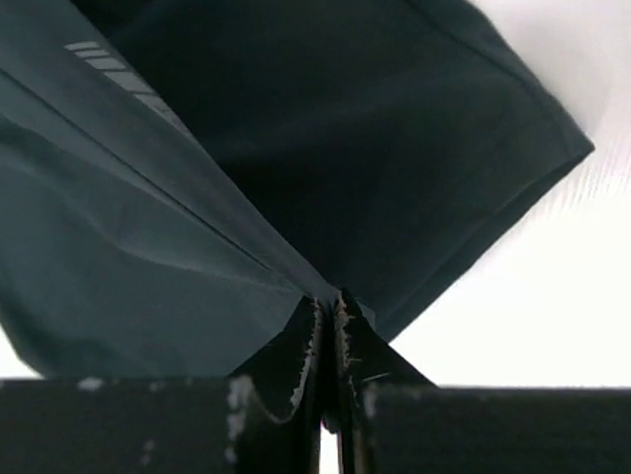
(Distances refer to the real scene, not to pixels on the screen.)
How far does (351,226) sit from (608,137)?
5.20 inches

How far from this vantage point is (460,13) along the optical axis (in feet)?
0.852

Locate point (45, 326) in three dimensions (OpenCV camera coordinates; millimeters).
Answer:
(-179, 59, 371)

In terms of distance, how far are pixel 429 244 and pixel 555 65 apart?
0.104 m

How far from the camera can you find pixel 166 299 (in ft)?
1.119

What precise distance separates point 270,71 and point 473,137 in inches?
4.48

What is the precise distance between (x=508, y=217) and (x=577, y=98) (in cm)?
6.4

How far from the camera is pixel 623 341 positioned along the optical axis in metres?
0.269

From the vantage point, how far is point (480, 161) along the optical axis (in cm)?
27.1

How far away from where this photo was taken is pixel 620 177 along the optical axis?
0.834 feet

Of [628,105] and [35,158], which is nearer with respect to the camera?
[628,105]

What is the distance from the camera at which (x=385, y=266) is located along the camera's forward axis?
0.295m

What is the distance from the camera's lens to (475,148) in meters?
0.272

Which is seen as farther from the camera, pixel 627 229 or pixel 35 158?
pixel 35 158

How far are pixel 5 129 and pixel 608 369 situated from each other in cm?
37.0

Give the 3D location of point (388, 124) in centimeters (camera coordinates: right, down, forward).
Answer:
(3.7, -5.9, 28.6)

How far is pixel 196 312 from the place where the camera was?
1.099 feet

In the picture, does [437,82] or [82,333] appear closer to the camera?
[437,82]

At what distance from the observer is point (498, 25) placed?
0.841ft

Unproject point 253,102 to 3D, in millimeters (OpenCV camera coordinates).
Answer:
(-35, -74, 303)

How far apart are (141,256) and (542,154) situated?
0.754ft
